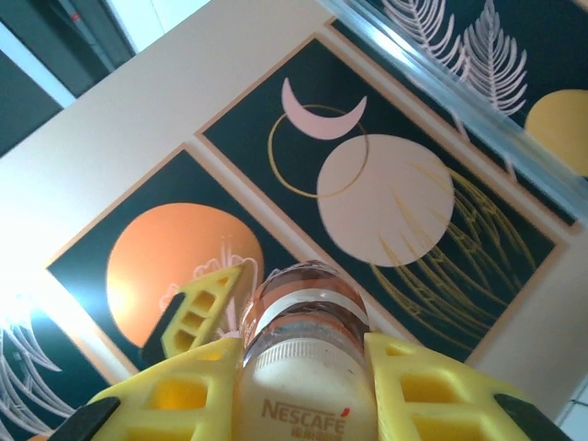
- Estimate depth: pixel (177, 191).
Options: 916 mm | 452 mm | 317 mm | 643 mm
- 643 mm
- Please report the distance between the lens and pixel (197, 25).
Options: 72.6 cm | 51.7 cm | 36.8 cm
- 72.6 cm
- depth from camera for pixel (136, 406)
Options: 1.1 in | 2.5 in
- 2.5 in
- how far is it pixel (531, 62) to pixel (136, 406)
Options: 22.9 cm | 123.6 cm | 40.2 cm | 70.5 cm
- 70.5 cm
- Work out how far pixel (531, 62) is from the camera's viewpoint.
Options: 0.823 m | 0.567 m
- 0.567 m
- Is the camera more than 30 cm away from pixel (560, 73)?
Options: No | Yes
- Yes
